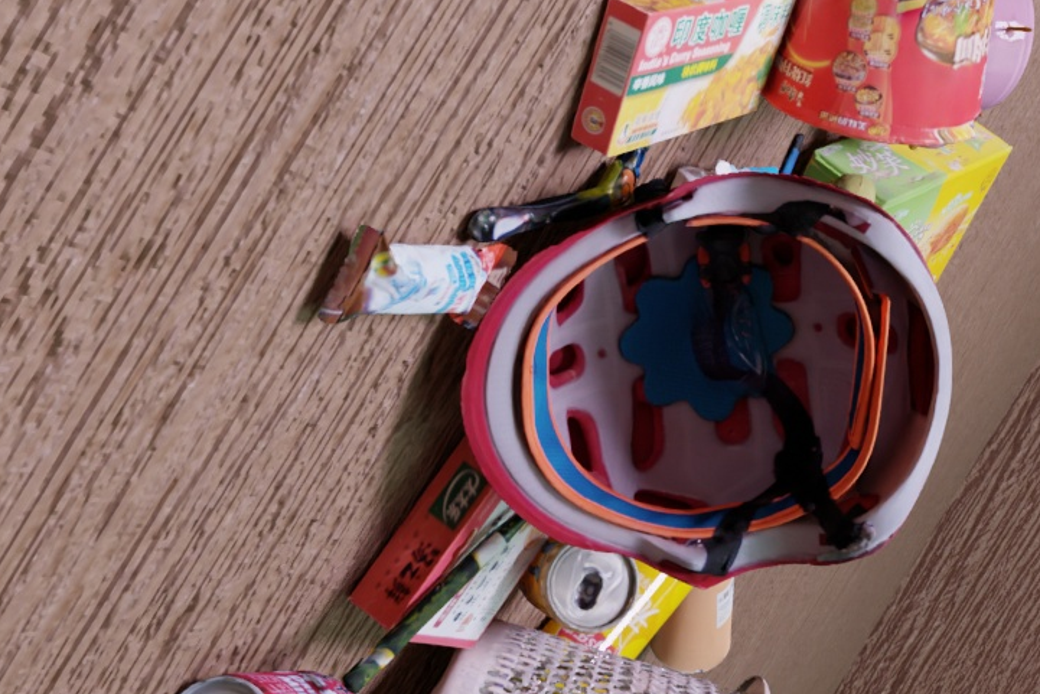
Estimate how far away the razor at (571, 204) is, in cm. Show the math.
Opposite edges: (461, 238), (640, 169)
True span parallel to the image plane ≈ 9.7 cm
Span in pixels = √((640 − 461)² + (238 − 169)²) = 192 px
Focal length ≈ 1320 px
Distance = focal length × true span ÷ span in pixels = 1320 × 9.7 ÷ 192 = 66.7 cm
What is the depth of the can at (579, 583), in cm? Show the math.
Opposite edges: (520, 587), (638, 587)
True span parallel to the image plane ≈ 7.3 cm
Span in pixels = 638 − 520 = 118 px
Distance = focal length × true span ÷ span in pixels = 1320 × 7.3 ÷ 118 = 81.7 cm
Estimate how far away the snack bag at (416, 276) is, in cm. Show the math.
Opposite edges: (335, 273), (507, 278)
True span parallel to the image plane ≈ 7.6 cm
Span in pixels = √((507 − 335)² + (278 − 273)²) = 172 px
Distance = focal length × true span ÷ span in pixels = 1320 × 7.6 ÷ 172 = 58.3 cm
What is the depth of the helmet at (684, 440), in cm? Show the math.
Opposite edges: (459, 388), (953, 388)
True span parallel to the image plane ≈ 26.1 cm
Span in pixels = 953 − 459 = 494 px
Distance = focal length × true span ÷ span in pixels = 1320 × 26.1 ÷ 494 = 69.7 cm
